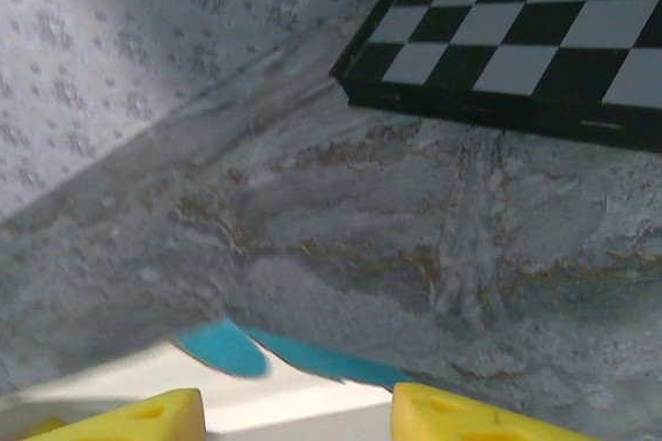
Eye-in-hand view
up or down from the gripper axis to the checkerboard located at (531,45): up
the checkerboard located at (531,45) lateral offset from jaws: 6.3 inches to the right
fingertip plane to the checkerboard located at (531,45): 10.1 inches
